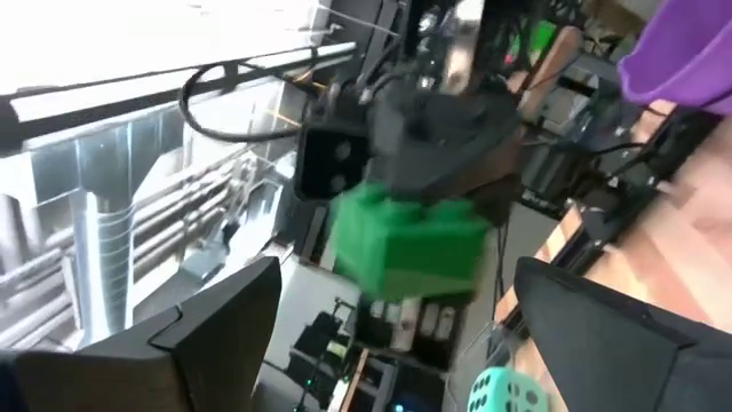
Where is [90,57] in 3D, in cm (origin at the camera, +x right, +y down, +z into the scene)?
(-120.8, -66.2, 159.5)

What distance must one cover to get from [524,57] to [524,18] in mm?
17

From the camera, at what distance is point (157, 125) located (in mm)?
2119

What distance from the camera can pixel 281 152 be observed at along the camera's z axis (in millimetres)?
5089

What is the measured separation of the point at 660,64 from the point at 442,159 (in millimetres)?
429

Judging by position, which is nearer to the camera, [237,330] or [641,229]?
[237,330]

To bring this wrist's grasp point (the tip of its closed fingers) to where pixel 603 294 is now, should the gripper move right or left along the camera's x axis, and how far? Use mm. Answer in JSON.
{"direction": "right", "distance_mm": 40}

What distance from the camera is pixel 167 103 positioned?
173.9 centimetres

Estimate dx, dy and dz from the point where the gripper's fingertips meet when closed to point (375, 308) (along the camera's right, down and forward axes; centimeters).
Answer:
(-0.6, 3.2, 8.4)

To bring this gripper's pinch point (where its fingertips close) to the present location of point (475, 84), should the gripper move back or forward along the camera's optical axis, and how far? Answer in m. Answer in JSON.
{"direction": "forward", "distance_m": 0.053}

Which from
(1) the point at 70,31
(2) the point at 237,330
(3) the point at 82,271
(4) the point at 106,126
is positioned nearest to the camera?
(2) the point at 237,330

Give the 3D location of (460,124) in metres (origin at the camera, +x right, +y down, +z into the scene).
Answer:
(0.037, -0.034, 0.149)

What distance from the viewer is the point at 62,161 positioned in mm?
1665

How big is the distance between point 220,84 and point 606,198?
6.910ft

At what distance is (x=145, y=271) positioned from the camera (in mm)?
3405

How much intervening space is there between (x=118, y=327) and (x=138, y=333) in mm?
3355

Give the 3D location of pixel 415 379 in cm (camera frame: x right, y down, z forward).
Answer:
(46.9, 167.5, 364.7)

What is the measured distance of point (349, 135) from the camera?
0.644 ft

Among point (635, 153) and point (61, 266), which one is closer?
point (635, 153)

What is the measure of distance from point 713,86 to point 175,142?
256.4cm

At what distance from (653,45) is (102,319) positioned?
3.24 metres

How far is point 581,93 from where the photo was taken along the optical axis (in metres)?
2.86

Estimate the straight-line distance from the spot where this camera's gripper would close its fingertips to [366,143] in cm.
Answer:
10.5

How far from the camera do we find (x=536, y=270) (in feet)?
0.31

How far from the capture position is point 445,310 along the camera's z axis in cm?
18.9

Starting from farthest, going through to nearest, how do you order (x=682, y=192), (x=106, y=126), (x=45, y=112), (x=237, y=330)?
(x=106, y=126)
(x=45, y=112)
(x=682, y=192)
(x=237, y=330)

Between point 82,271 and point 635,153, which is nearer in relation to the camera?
point 635,153
